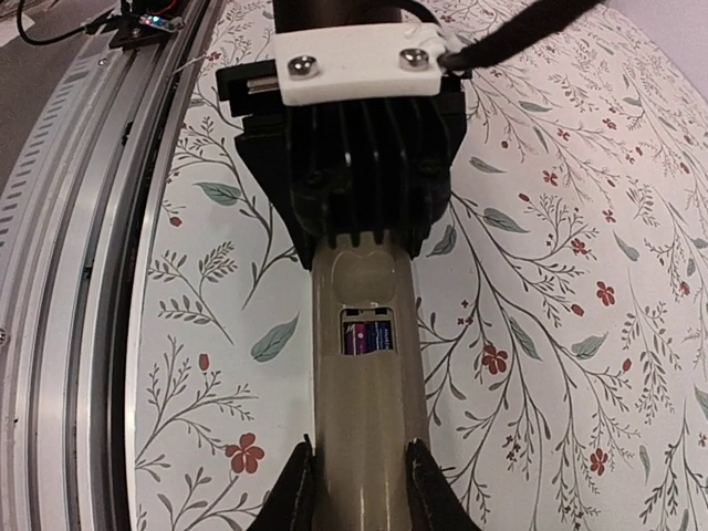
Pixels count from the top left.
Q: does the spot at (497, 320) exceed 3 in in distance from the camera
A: Yes
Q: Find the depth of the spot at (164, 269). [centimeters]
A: Around 19.2 cm
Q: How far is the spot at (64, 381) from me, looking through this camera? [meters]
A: Around 0.156 m
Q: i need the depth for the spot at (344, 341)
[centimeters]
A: Around 15.8 cm
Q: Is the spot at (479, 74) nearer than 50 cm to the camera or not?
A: Yes
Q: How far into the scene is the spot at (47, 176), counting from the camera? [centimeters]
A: Around 21.5 cm
